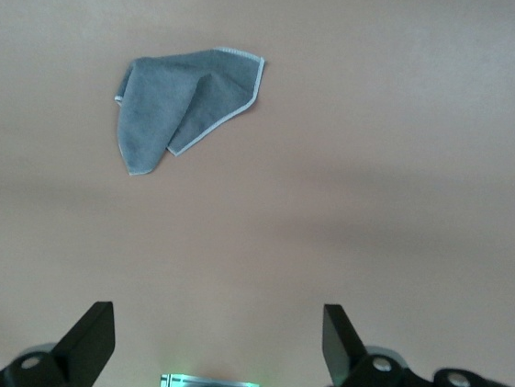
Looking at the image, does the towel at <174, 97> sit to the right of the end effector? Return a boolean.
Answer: False
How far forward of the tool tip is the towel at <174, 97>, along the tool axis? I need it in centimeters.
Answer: Approximately 36.0 centimeters.
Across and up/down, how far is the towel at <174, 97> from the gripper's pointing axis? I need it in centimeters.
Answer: Left 8.6 centimeters; up 13.8 centimeters.
